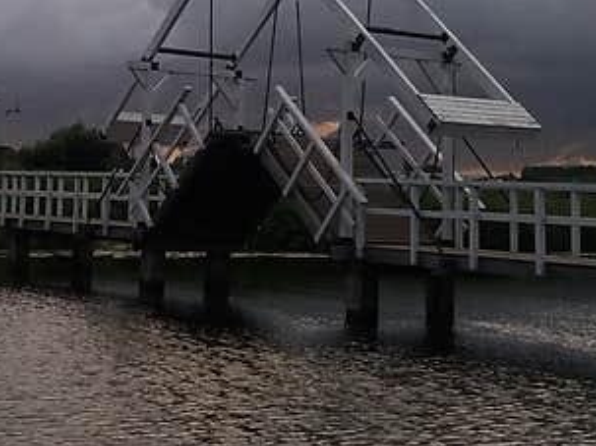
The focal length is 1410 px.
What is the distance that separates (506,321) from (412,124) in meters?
6.22

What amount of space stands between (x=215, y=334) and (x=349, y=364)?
17.4 feet

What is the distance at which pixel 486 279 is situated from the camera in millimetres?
47824

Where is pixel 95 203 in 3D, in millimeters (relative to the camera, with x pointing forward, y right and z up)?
(47839, -6936, 656)

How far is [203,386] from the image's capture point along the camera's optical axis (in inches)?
856

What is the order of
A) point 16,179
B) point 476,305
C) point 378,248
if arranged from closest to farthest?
point 378,248
point 476,305
point 16,179

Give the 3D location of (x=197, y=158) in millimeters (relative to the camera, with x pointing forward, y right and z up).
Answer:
(34622, -2477, 1596)

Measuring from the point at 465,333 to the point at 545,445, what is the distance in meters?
13.1

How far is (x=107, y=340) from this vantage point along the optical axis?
2744 cm

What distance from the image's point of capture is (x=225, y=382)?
22.3 meters

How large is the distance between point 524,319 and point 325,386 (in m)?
12.9

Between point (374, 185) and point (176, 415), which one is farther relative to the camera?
point (374, 185)

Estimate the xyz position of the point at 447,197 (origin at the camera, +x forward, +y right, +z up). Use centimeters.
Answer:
(2924, 304, 54)

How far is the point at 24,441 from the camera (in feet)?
54.7

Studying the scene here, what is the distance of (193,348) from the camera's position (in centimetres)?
2668

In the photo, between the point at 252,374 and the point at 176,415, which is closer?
the point at 176,415

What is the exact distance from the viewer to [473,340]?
2899cm

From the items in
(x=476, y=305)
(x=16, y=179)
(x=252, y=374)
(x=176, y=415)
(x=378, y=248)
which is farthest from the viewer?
(x=16, y=179)

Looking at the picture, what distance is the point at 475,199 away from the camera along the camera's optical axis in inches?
1094

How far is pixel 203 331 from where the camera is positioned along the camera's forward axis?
30028mm

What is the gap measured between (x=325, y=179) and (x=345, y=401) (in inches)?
484

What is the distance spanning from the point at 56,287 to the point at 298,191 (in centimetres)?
1222
